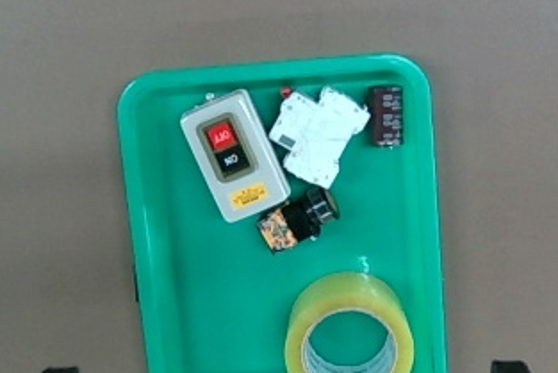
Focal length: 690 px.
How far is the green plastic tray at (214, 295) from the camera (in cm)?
60.3
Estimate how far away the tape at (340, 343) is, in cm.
59.1
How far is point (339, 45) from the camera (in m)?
0.60
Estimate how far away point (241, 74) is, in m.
0.58
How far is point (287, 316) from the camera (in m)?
0.64
